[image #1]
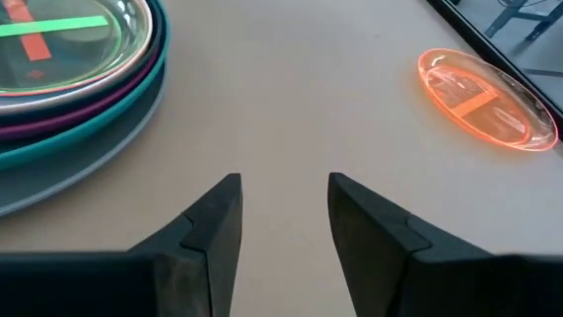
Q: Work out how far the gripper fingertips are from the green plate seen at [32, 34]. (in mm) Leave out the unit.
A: 211
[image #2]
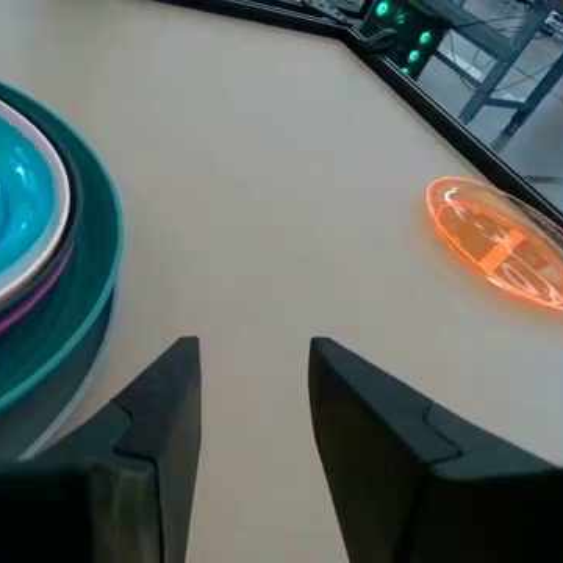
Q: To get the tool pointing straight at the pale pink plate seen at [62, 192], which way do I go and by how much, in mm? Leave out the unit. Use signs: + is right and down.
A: (-78, -13)
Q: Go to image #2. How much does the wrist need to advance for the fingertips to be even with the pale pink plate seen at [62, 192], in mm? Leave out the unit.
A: 135
